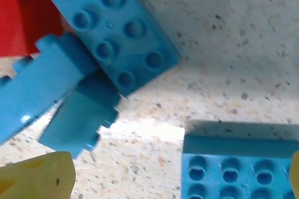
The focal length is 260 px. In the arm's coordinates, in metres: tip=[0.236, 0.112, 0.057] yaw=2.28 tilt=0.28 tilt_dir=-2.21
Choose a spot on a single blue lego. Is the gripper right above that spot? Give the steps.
Single blue lego: pixel (239, 177)
Where the gripper would land: (186, 114)
Gap right in the image ≈ 0.026 m
Gap up in the image ≈ -0.024 m
Image right, in the arm's axes = (cos(yaw), sin(yaw)) = (cos(2.28), sin(2.28)) = (-0.651, 0.759)
Image up, in the arm's axes = (-sin(yaw), cos(yaw)) = (-0.759, -0.651)
Move = gap right × image right + gap up × image up = 0.026 × (-0.651, 0.759) + (-0.024) × (-0.759, -0.651) = (0.001, 0.035) m
Goal = tip + move = (0.236, 0.112) + (0.001, 0.035) = (0.237, 0.147) m
Length of the move = √(0.001² + 0.035²) = 0.035 m
Lined up (within 0.02 m)? 0.035 ≥ 0.02, so no
